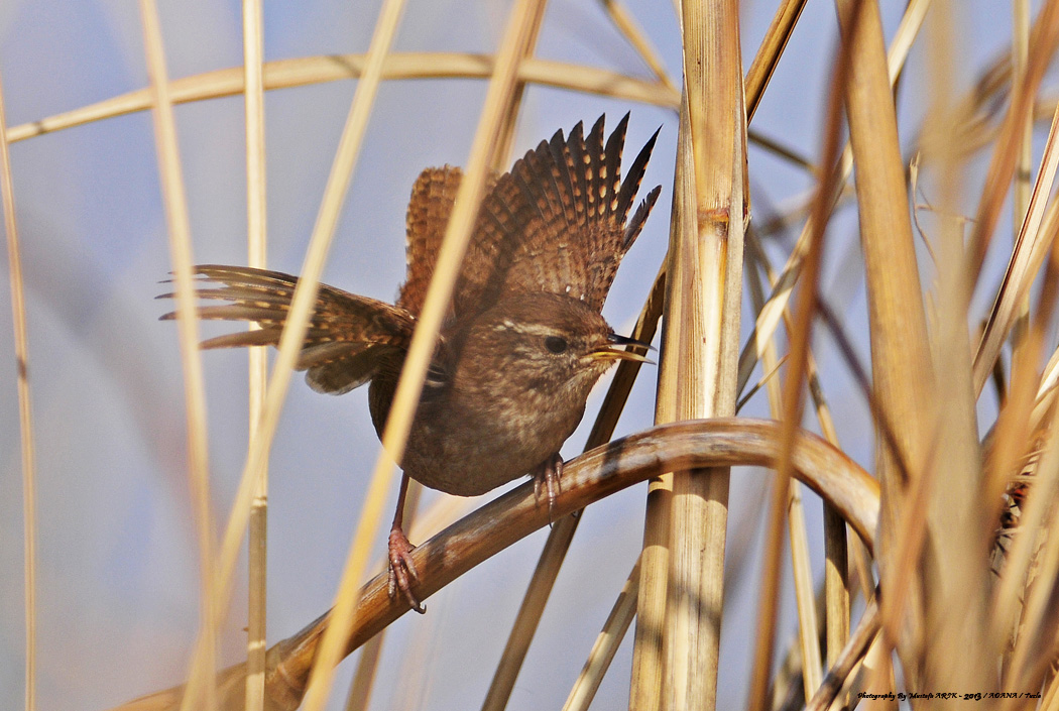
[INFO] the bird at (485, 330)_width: 0.082 m
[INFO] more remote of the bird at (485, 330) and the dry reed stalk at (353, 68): the bird
